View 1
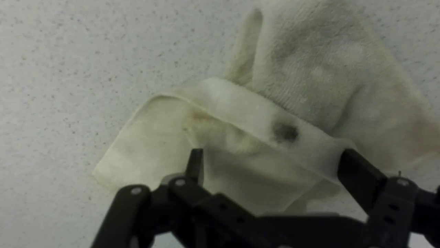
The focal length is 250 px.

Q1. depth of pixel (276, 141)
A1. 6.6 inches

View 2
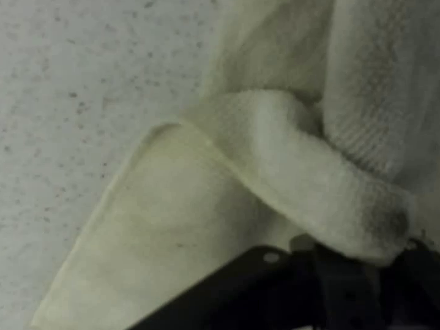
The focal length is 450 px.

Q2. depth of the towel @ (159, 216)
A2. 7.0 inches

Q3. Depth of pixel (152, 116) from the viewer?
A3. 6.3 inches

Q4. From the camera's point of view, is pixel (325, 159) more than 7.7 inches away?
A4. Nope

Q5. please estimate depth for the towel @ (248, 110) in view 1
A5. 6.6 inches

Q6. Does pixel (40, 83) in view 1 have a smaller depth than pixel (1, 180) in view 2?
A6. Nope

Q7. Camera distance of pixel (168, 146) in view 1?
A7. 8.3 inches

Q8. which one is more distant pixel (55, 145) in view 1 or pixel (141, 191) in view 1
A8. Pixel (55, 145) in view 1

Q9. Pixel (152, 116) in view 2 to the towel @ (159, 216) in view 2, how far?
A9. 1.6 inches

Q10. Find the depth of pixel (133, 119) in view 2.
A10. 6.3 inches

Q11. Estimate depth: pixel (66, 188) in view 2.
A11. 6.9 inches

